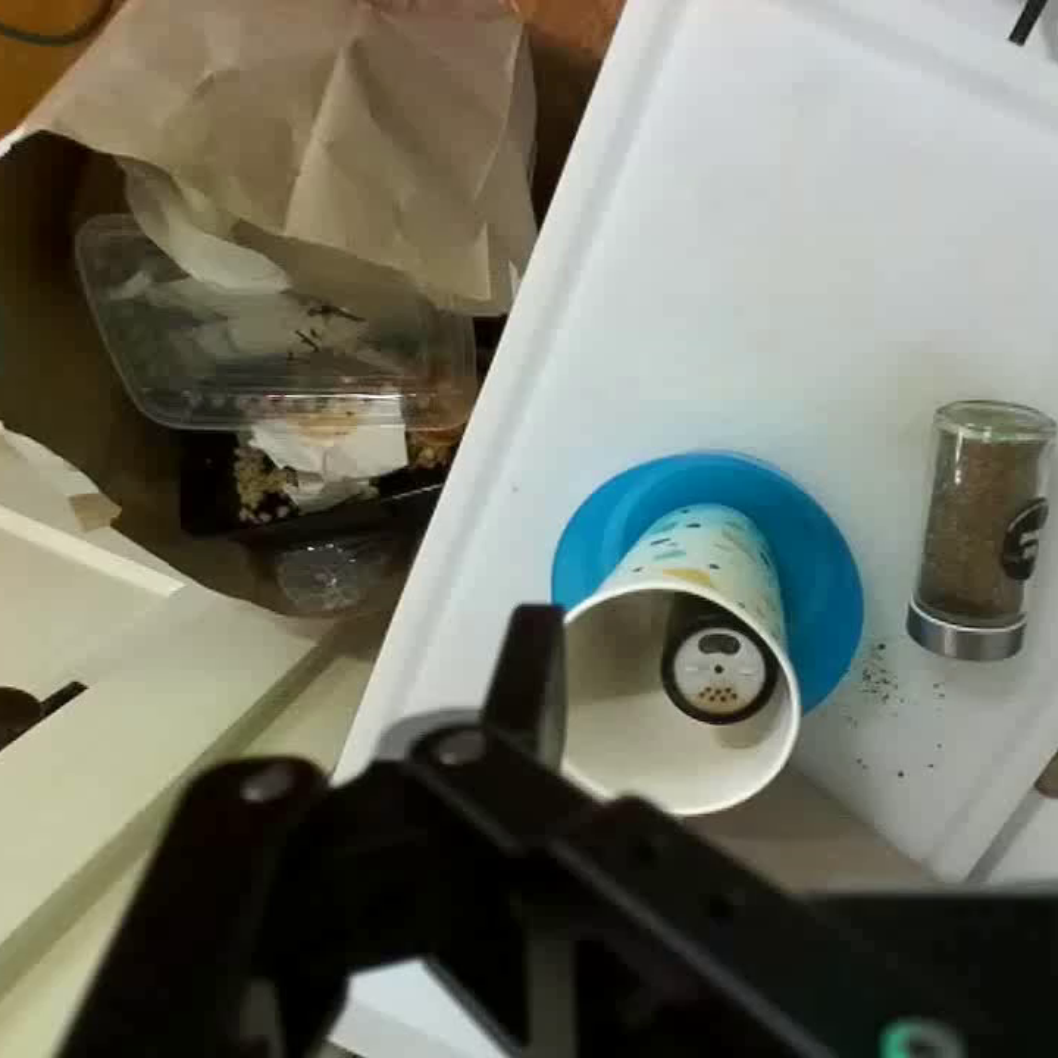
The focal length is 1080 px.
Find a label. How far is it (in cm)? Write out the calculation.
Position in the image: (1027, 523)
Endpoints: (1012, 577), (1030, 502)
Span in the image = sqrt((1030 - 1012)^2 + (577 - 502)^2) = 77 px
True span ≈ 2.9 cm
Depth = focal length * true span / span in the image = 1080 * 2.9 / 77 = 40.7 cm
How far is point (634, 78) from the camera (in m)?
0.384
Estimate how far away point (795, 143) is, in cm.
38.8
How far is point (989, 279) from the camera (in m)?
0.397
